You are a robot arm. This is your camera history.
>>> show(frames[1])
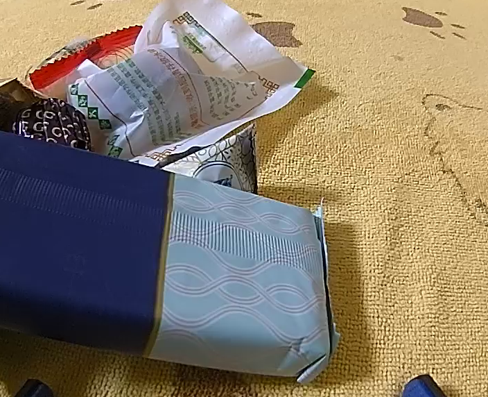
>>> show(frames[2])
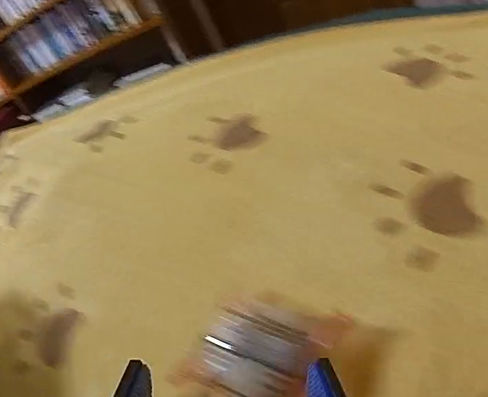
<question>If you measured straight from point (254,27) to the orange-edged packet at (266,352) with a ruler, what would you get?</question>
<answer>My estimate is 161.5 cm.</answer>
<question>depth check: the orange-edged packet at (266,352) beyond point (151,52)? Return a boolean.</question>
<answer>false</answer>
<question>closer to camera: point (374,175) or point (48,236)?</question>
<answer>Point (374,175) is closer.</answer>
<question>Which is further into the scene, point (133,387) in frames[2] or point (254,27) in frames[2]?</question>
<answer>Point (254,27) in frames[2] is further away.</answer>
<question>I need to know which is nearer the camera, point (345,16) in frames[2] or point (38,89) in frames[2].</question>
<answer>Point (345,16) in frames[2], by the look of it.</answer>
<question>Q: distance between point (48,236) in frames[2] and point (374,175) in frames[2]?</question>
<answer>roughly 25.4 cm</answer>
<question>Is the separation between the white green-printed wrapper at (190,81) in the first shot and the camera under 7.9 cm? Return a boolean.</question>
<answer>false</answer>
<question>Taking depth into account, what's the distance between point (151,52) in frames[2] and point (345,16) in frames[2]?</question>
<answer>77.2 cm or so.</answer>
